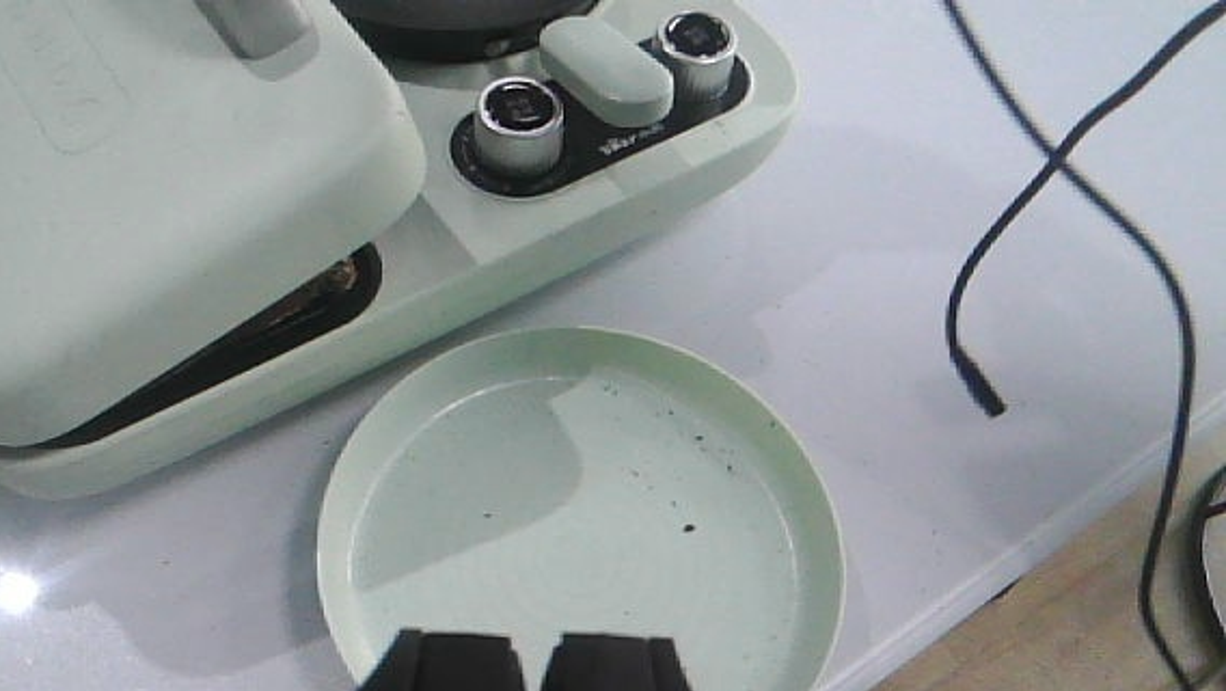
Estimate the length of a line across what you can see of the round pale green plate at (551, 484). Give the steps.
Real size ≈ 18.5 cm
Opposite edges: (332, 472), (843, 580)
Size in the image = √((843 − 332)² + (580 − 472)²) = 522 px
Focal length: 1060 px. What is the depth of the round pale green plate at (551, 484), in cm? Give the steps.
Depth = focal length × real size / size in the image = 1060 × 18.5 / 522 = 37.6 cm
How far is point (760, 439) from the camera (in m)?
0.405
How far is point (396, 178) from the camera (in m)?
0.319
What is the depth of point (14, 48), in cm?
33.3
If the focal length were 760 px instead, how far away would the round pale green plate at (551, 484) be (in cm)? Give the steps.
Depth = focal length × real size / size in the image = 760 × 18.5 / 522 = 26.9 cm
